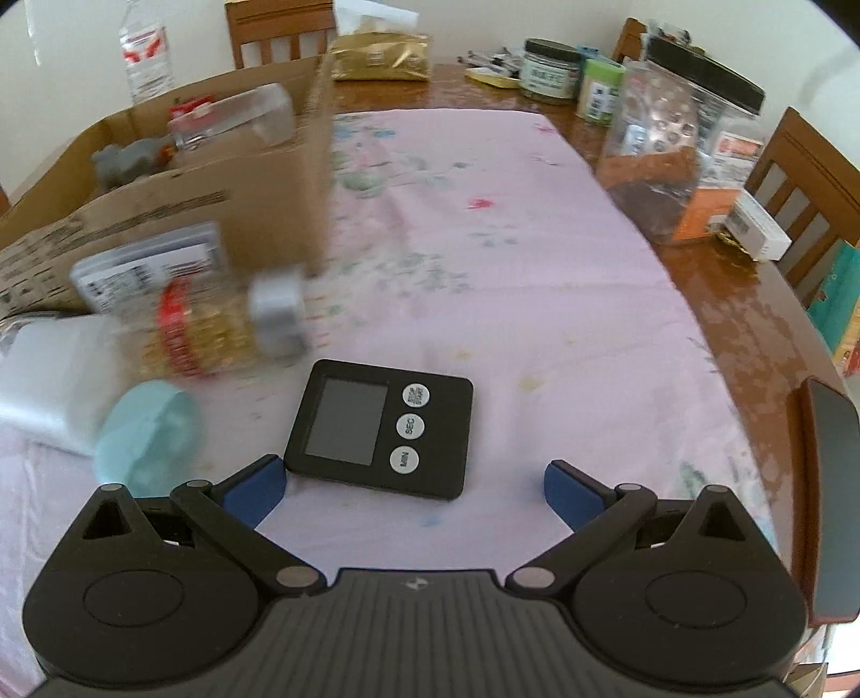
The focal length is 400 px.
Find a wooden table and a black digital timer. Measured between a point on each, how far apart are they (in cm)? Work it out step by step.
Wooden table: pixel (753, 301), depth ~ 21.7 cm
Black digital timer: pixel (379, 435), depth ~ 15.0 cm
Gap in the image plane ~ 27.5 cm
Depth gap = 21.7 - 15.0 = 6.7 cm
Straight-line distance = sqrt(gap in the image plane**2 + depth gap**2) = sqrt(27.5**2 + 6.7**2) = 28.3 cm
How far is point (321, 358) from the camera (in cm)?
16.9
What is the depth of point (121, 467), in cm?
12.3
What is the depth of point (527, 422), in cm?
16.3
